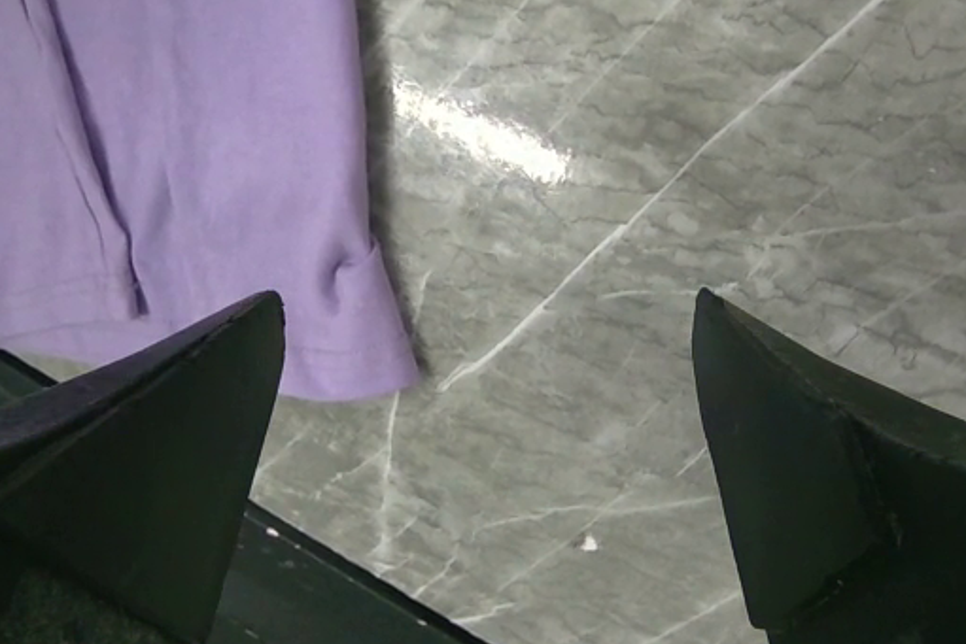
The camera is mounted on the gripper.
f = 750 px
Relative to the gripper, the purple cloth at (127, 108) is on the left.
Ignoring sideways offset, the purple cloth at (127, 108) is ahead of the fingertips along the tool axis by 5.8 inches.
